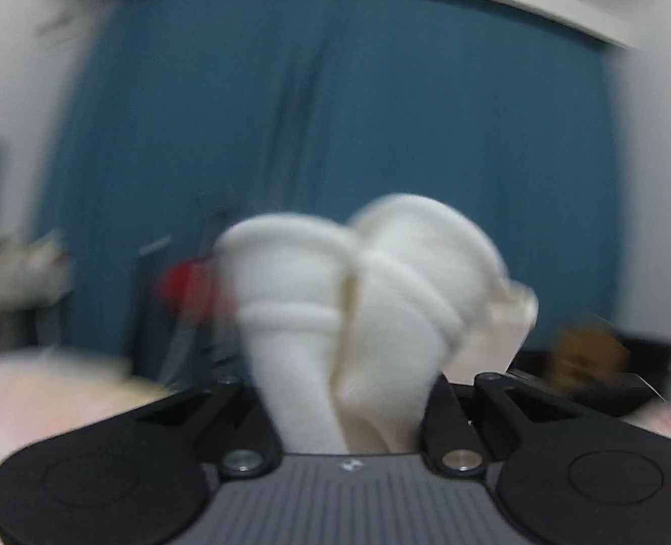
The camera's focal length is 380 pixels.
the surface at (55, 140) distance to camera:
1.76 metres
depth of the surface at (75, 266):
1.75 metres
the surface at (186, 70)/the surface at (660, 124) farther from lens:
The surface at (186, 70)
